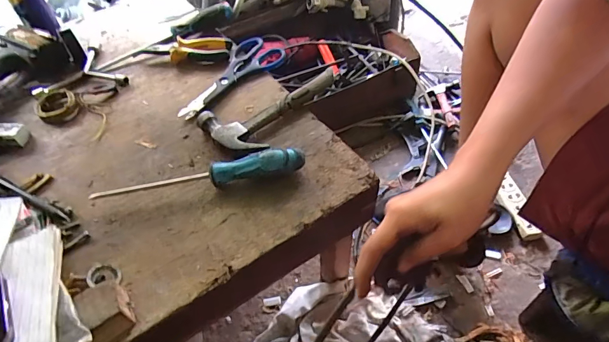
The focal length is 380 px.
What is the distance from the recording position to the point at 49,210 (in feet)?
1.426

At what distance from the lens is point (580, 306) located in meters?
0.485

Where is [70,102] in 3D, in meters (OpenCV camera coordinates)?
(-0.351, -0.103, 0.577)

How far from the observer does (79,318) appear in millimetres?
327

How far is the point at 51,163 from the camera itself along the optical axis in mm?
498

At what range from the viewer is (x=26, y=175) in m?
0.485

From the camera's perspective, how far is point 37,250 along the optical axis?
36.8 cm

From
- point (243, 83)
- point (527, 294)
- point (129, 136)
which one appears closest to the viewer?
point (129, 136)

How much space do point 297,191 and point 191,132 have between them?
18.1 cm

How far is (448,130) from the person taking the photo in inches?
36.74

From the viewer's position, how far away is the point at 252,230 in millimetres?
420

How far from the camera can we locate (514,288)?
70.0 centimetres

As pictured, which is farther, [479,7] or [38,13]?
[38,13]

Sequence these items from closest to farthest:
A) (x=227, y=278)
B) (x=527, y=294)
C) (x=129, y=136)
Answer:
(x=227, y=278), (x=129, y=136), (x=527, y=294)

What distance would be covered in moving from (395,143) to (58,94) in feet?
2.241

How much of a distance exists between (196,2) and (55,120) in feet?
1.695

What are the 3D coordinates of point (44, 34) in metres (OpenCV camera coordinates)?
(-0.405, -0.213, 0.599)

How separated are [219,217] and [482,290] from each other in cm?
52.0

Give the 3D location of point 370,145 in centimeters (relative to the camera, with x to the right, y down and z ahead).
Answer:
(15.8, -6.2, 92.3)

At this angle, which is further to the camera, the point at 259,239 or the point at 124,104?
the point at 124,104

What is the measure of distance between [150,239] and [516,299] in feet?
2.061

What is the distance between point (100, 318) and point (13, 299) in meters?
0.076

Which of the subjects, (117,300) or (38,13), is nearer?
(117,300)
